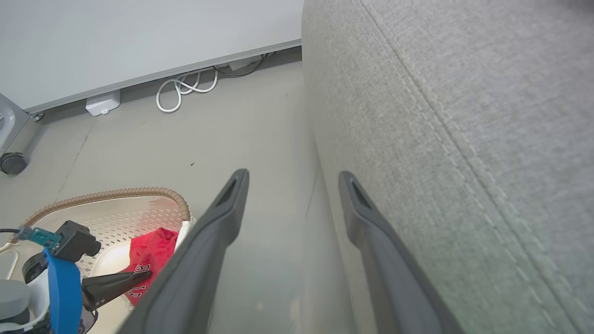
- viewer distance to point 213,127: 23.4 inches
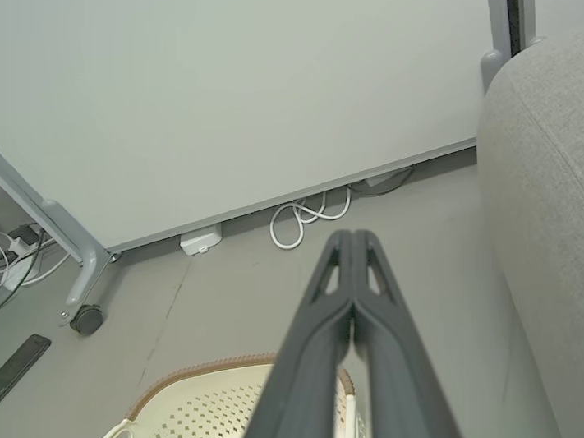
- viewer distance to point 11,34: 28.1 inches
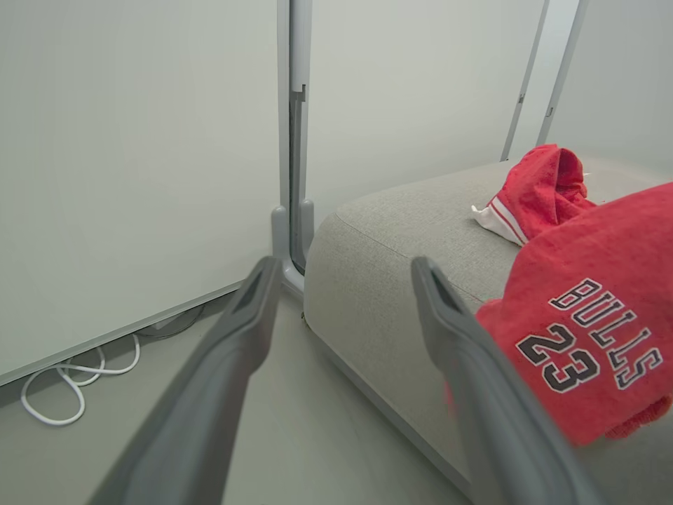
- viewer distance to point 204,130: 24.0 inches
